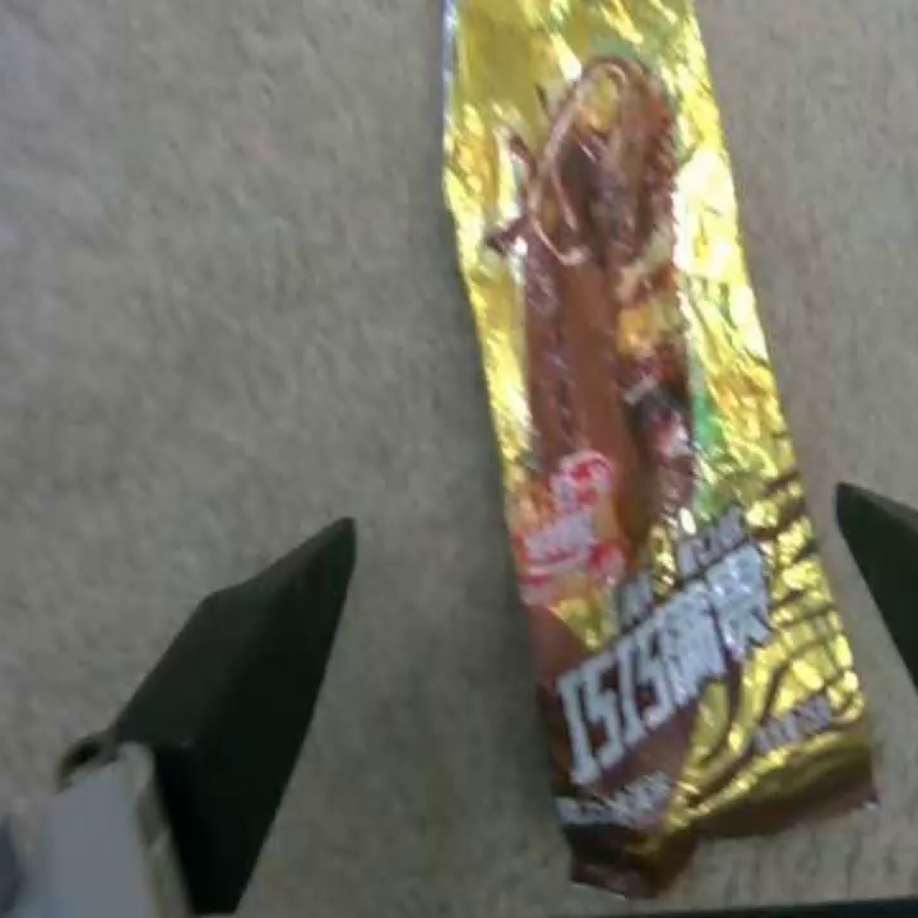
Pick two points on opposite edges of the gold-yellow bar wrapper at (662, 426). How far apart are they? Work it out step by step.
Actual span ~ 6.8 cm
Endpoints: (501, 456), (781, 405)
Apparent span = sqrt((781 - 501)**2 + (456 - 405)**2) = 285 px
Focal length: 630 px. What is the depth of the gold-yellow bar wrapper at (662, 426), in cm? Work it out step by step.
Depth = focal length * actual span / apparent span = 630 * 6.8 / 285 = 15.0 cm
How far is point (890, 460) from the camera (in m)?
0.172
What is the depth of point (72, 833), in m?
0.063
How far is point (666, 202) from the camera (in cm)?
14.4
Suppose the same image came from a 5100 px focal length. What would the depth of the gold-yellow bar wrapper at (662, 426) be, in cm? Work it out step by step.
Depth = focal length * actual span / apparent span = 5100 * 6.8 / 285 = 121.7 cm
